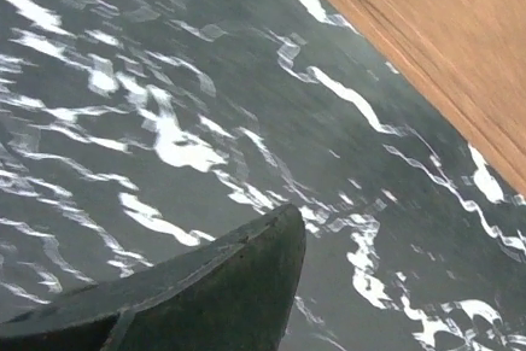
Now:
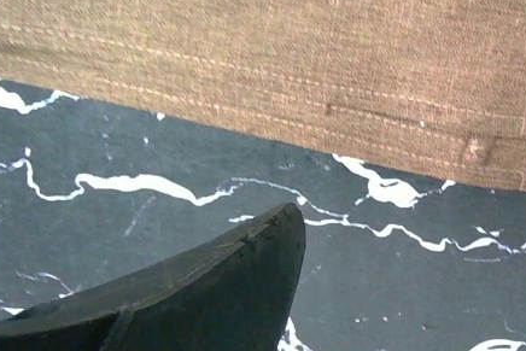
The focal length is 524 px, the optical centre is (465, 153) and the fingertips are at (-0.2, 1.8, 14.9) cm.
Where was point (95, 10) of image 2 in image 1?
[410, 0]
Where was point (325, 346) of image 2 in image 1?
[384, 252]
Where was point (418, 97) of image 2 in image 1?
out of view
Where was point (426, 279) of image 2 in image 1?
[472, 246]
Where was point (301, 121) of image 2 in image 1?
[470, 120]
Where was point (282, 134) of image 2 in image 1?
[454, 121]
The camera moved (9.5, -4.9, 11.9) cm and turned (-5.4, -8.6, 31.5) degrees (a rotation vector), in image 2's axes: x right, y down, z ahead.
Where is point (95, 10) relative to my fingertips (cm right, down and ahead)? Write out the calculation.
In image 1: (410, 0)
Lens distortion: small
With the camera's turn undone = (410, 0) rotated by (5.4, 8.6, -31.5) degrees = (398, -18)
Parallax in x = 398 - 95 = 303 px
Pixels from centre = 398 - 465 = -67 px
Depth = (focal length · move right - pixels from centre · move ahead) / parallax = (524 · 9.5 - (-67) · 11.9) / 303 = (4978 - (-797.3)) / 303 = 5775.3 / 303 = 19.1 cm
Right of the camera ≈ -13.7 cm
Down from the camera ≈ -5.3 cm
From the fingertips = (right, down, depth) - fingertips = (-13.7, -5.3, 19.1) - (-0.2, 1.8, 14.9) = (-13.5, -7.1, 4.2) cm
Between the fingers? no
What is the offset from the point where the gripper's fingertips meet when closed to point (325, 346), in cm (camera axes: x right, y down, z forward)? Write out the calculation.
In image 1: (384, 252)
Lens distortion: small
With the camera's turn undone = (384, 252) rotated by (5.4, 8.6, -31.5) degrees = (509, 210)
Parallax in x = 509 - 325 = 184 px
Pixels from centre = 509 - 465 = 44 px
Depth = (focal length · move right - pixels from centre · move ahead) / parallax = (524 · 9.5 - 44 · 11.9) / 184 = (4978 - 523.6) / 184 = 4454.4 / 184 = 24.2 cm
Right of the camera ≈ -6.6 cm
Down from the camera ≈ 9.0 cm
From the fingertips = (right, down, depth) - fingertips = (-6.6, 9.0, 24.2) - (-0.2, 1.8, 14.9) = (-6.4, 7.2, 9.3) cm
Between the fingers? no
